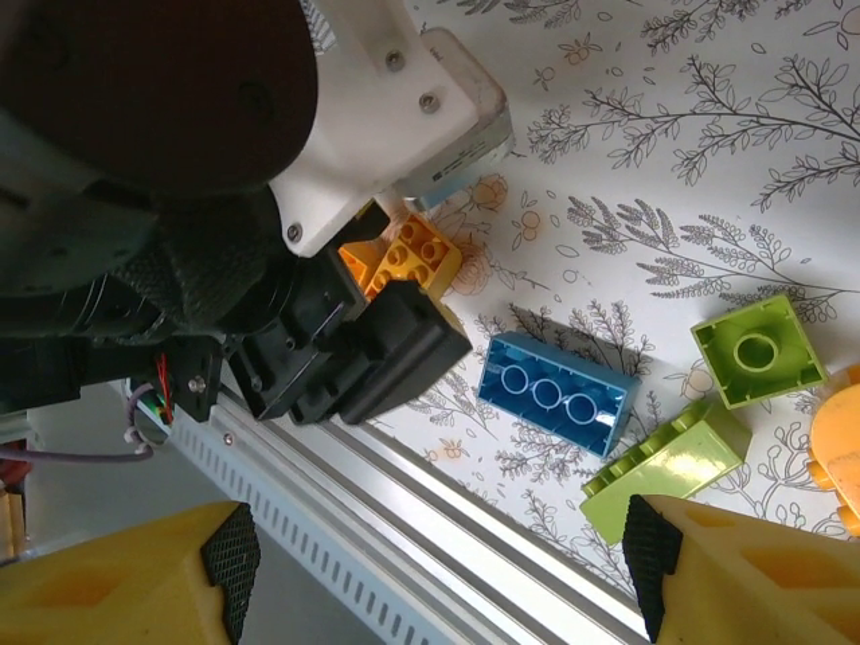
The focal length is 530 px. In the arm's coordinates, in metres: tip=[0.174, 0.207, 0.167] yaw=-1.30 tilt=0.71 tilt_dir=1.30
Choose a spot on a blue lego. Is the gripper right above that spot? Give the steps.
Blue lego: at (571, 397)
Spot straight below the gripper: (657, 375)
Error right in the picture ~ -0.029 m
Error up in the picture ~ -0.008 m
Picture right, in the arm's axes = (cos(yaw), sin(yaw)) = (cos(-1.30), sin(-1.30)) = (0.267, -0.964)
Picture up, in the arm's axes = (-sin(yaw), cos(yaw)) = (0.964, 0.267)
Move = error right * picture right + error up * picture up = -0.029 * (0.267, -0.964) + (-0.008) * (0.964, 0.267) = (-0.015, 0.026) m
New position = tip + move = (0.174, 0.207) + (-0.015, 0.026) = (0.159, 0.233) m
Distance to move = sqrt((-0.015)**2 + 0.026**2) = 0.030 m
Lined up (within 0.02 m)? 0.030 >= 0.02, so no
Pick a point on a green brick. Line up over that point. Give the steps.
Green brick: at (700, 446)
Spot straight below the gripper: (657, 375)
Error right in the picture ~ 0.022 m
Error up in the picture ~ -0.018 m
Picture right, in the arm's axes = (cos(yaw), sin(yaw)) = (cos(-1.30), sin(-1.30)) = (0.267, -0.964)
Picture up, in the arm's axes = (-sin(yaw), cos(yaw)) = (0.964, 0.267)
Move = error right * picture right + error up * picture up = 0.022 * (0.267, -0.964) + (-0.018) * (0.964, 0.267) = (-0.011, -0.026) m
New position = tip + move = (0.174, 0.207) + (-0.011, -0.026) = (0.163, 0.181) m
Distance to move = sqrt((-0.011)**2 + (-0.026)**2) = 0.028 m
Already lined up (within 0.02 m)? 0.028 >= 0.02, so no
